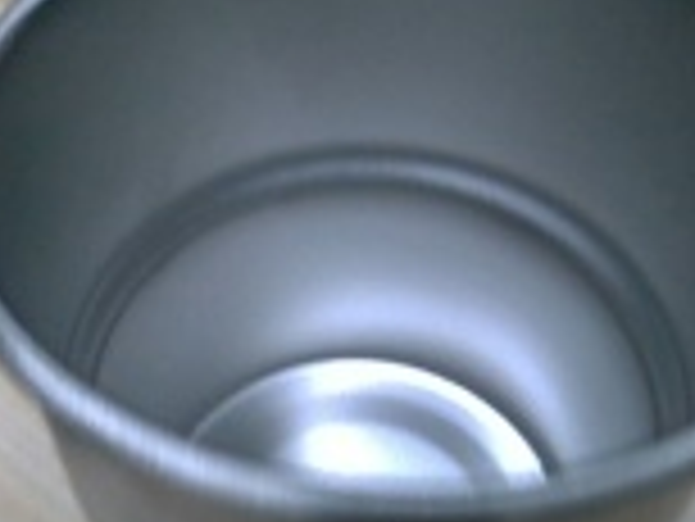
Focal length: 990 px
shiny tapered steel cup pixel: (397, 360)
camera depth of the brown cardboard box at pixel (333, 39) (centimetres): no brown cardboard box in view
